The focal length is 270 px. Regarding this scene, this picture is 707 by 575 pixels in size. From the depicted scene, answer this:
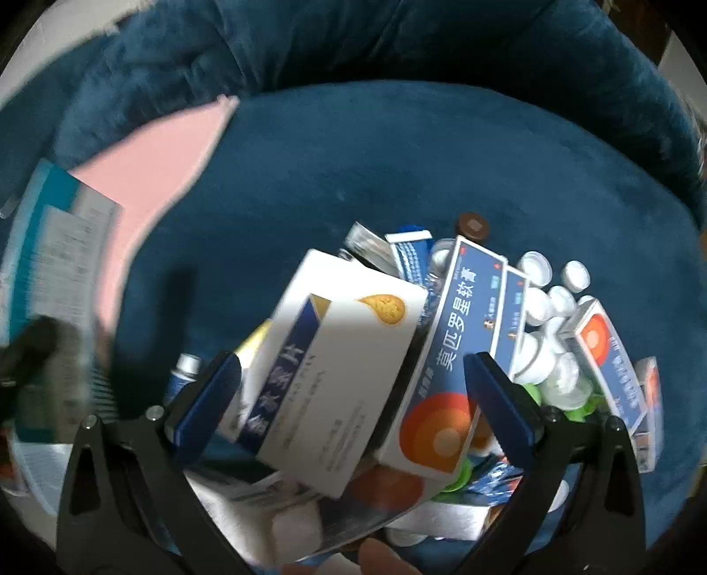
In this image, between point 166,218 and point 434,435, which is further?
point 166,218

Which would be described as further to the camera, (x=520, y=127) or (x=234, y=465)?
(x=520, y=127)

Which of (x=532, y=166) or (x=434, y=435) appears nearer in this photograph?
(x=434, y=435)

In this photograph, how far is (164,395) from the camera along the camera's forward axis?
160mm

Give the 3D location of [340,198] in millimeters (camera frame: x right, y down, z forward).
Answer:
(-8, -73, 211)

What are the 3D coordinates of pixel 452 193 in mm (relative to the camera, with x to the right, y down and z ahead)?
(87, -81, 208)

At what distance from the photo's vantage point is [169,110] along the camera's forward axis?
285 millimetres

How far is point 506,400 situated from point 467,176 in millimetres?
206

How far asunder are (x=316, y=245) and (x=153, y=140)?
13.50 inches

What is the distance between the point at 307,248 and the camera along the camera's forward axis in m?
0.196

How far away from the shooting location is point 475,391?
0.096m

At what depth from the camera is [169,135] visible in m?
0.278

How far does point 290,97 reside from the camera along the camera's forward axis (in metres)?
0.276

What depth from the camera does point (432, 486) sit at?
9.7 centimetres

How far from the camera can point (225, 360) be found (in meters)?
0.091

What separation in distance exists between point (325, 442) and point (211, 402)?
0.046 m

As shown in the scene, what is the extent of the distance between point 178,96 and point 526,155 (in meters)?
0.481
